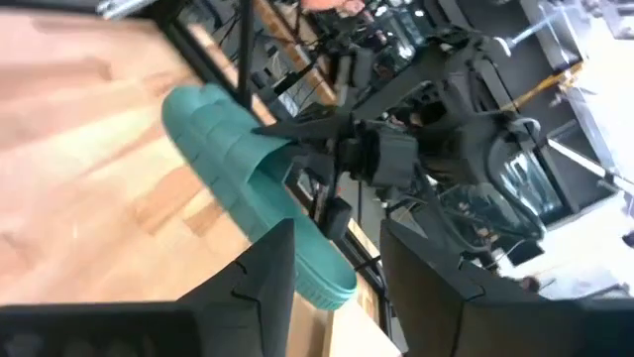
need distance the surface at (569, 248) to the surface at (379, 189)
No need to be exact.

17 ft.

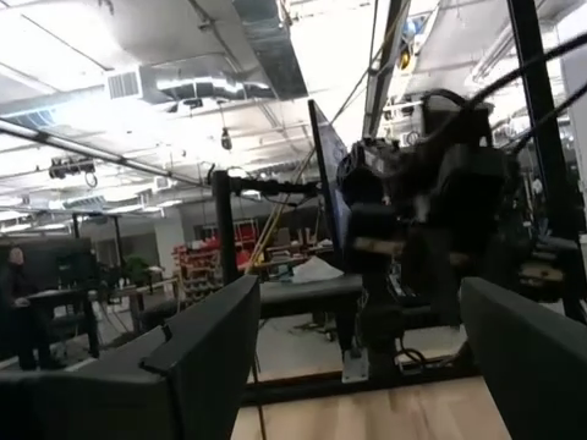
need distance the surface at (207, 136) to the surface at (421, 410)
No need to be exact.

16 ft.

